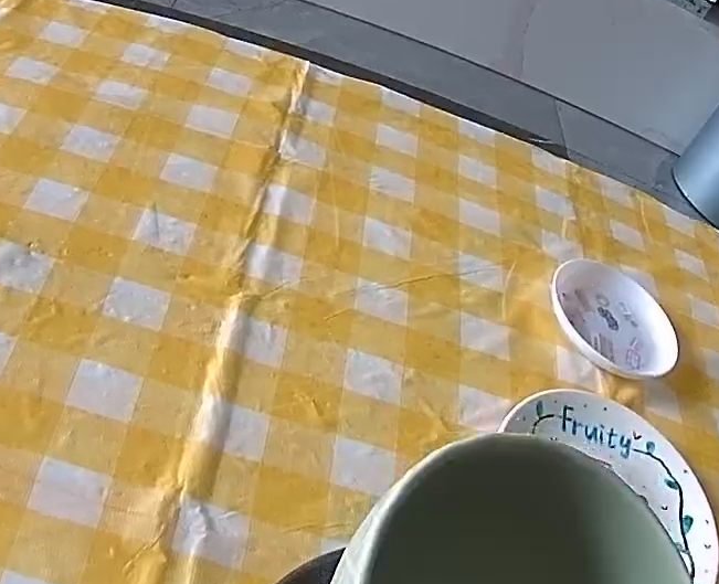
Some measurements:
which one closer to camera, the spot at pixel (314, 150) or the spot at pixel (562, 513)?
The spot at pixel (562, 513)
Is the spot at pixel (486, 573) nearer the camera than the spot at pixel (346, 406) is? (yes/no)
Yes
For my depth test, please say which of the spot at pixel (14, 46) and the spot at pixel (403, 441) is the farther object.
The spot at pixel (14, 46)
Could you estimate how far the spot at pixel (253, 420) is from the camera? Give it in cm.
36.8 centimetres
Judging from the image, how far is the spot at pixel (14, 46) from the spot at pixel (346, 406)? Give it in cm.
33.1 centimetres
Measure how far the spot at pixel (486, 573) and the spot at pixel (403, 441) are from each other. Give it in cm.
20.8 centimetres
